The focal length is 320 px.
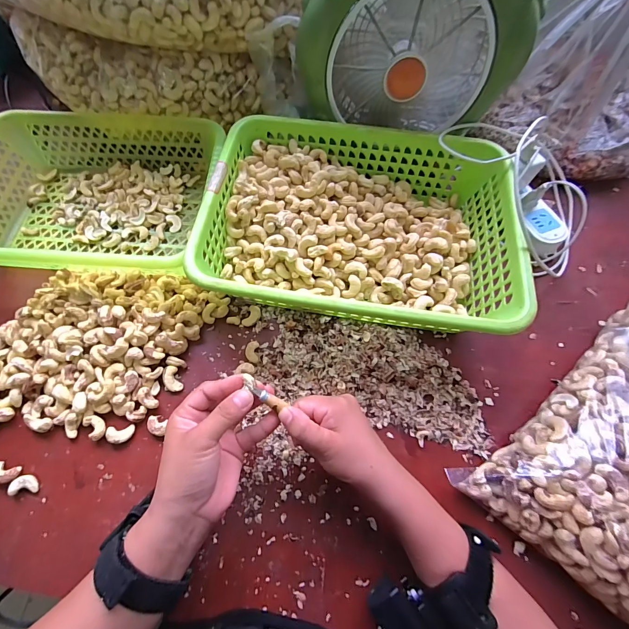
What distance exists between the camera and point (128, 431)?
0.329m

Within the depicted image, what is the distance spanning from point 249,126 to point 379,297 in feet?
0.927

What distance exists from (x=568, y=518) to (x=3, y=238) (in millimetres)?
706

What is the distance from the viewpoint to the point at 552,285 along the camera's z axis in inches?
17.94

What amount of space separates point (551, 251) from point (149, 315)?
0.526 meters

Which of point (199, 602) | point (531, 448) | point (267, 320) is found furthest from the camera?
point (267, 320)

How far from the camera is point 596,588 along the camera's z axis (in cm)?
29.5

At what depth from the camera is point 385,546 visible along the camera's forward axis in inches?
12.54

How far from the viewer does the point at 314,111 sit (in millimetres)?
444

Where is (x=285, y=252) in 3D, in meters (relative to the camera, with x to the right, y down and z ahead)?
(-0.035, -0.073, 0.368)

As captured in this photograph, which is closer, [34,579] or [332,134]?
[34,579]

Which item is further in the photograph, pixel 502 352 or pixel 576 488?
pixel 502 352

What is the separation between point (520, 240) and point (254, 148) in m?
0.336

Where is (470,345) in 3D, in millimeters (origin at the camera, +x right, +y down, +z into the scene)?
(185, 36, 412)

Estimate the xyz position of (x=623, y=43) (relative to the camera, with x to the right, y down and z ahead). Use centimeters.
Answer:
(39.2, -34.8, 44.0)

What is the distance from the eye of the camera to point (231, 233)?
0.388 metres

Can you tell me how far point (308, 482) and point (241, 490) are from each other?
6.7cm

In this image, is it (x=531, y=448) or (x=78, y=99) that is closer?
(x=531, y=448)

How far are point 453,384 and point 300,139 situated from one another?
0.367 meters

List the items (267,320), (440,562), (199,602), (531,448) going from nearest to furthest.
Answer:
1. (440,562)
2. (199,602)
3. (531,448)
4. (267,320)

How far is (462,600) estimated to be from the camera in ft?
0.825

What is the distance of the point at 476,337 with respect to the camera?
1.360 feet

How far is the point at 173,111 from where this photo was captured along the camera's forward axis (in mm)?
424
